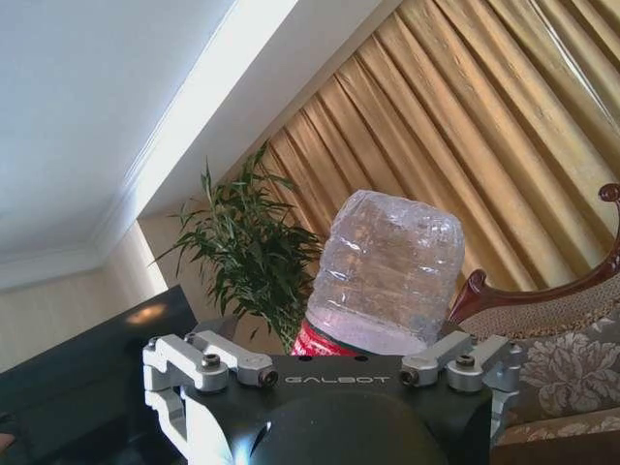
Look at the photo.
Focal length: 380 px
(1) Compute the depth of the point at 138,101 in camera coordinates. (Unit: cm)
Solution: 204.6 cm
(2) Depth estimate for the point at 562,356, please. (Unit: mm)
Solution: 1222 mm
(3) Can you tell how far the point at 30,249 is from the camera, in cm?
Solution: 282.6 cm
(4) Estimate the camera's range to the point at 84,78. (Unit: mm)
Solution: 1739 mm
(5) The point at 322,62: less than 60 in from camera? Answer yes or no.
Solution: No
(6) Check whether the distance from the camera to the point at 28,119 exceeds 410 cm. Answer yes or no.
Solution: No
